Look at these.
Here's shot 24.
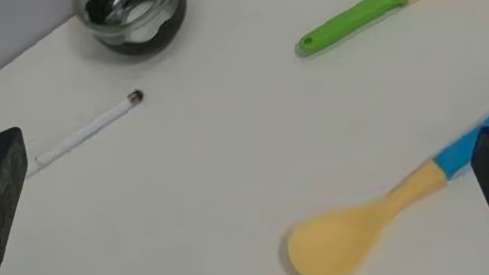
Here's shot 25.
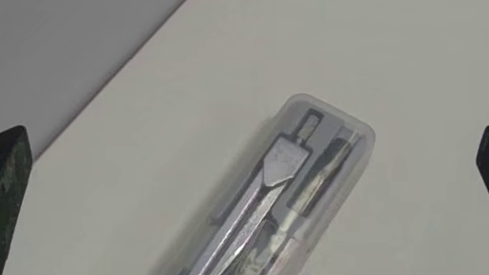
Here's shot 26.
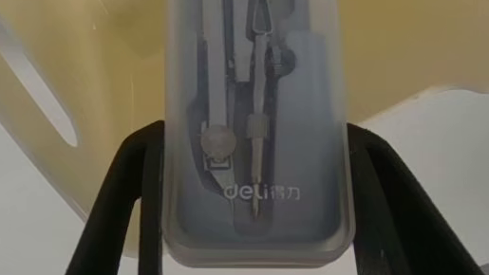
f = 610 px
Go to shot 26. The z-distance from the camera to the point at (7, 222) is 12 inches.
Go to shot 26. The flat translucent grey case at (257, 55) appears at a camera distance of 5 inches.
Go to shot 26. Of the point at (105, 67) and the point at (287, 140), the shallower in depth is the point at (287, 140).
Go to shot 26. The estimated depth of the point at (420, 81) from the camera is 7 inches.
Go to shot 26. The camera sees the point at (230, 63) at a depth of 5 inches.
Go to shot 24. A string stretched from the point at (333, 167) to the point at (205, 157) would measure 4 inches.
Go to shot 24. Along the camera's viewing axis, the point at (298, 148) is 16 inches out.
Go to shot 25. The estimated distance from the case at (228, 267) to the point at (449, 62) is 5 inches.
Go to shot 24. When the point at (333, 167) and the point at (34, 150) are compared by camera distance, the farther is the point at (34, 150).
